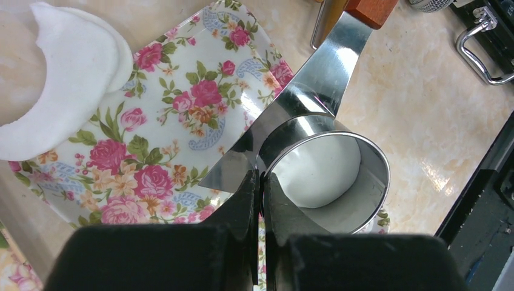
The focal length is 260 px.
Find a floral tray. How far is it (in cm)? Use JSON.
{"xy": [120, 175], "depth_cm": 20.8}
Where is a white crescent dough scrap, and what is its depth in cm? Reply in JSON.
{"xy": [77, 45], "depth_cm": 17.4}
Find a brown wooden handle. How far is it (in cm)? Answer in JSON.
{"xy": [375, 13], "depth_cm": 12.8}
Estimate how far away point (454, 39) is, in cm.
34.4
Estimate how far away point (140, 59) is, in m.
0.200
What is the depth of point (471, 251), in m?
0.368
